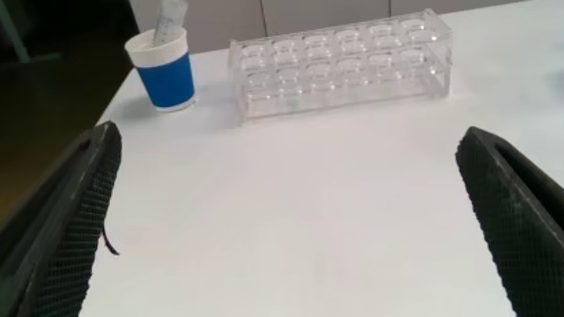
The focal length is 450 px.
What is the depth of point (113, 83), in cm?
272.2
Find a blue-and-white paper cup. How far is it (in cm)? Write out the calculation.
Position in the image: (162, 62)
Opposite edges: (138, 73), (190, 66)
Span in the image = √((190 − 138)² + (73 − 66)²) = 52 px
Physical span ≈ 6.4 cm
Depth = focal length × physical span ÷ span in the image = 450 × 6.4 ÷ 52 = 55.4 cm
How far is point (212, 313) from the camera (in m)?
0.315
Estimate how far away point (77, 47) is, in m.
3.425
